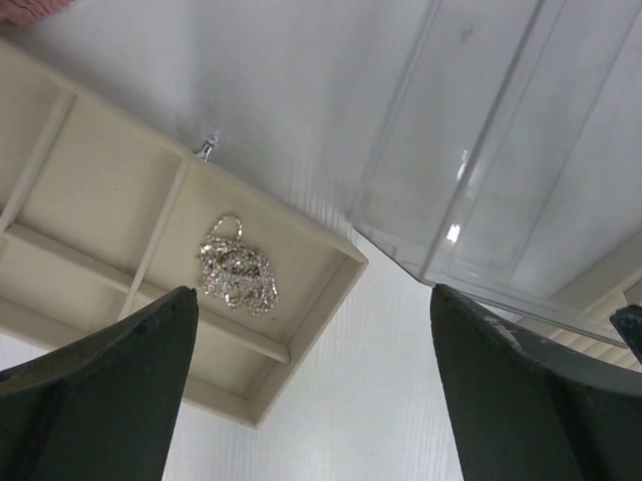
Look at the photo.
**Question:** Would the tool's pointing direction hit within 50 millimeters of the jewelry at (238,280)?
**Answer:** no

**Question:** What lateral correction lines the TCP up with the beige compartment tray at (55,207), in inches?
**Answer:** Close to 5.6 inches to the left.

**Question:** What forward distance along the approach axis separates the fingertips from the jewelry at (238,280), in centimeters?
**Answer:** About 7.3 centimeters, forward only.

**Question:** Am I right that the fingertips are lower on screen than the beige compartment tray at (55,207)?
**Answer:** Yes.

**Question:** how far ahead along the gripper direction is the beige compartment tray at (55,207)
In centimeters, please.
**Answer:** About 8.5 centimeters.

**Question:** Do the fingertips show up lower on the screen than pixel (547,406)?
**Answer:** No.

